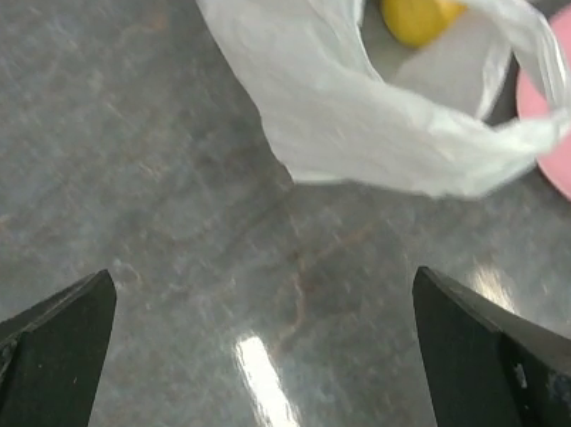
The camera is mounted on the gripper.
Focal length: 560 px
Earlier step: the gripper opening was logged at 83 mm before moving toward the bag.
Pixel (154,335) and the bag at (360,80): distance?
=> 29.7 centimeters
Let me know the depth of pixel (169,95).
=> 49.4 centimeters
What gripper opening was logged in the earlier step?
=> The logged gripper opening was 83 mm.
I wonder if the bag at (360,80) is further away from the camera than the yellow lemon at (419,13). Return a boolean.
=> false
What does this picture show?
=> It shows a white bag with a yellow, rounded item in it on a dark grey marbled surface, seen from above a two-fingered gripper.
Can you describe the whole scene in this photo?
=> A white, thin-looking bag lies on a dark grey, marbled surface with a rounded yellow item partly visible inside its opening. Part of a pink object shows at the right edge, and two dark gripper fingers reach in from the bottom corners. Bright light reflects off the shiny surface.
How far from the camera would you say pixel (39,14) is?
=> 51.8 centimeters
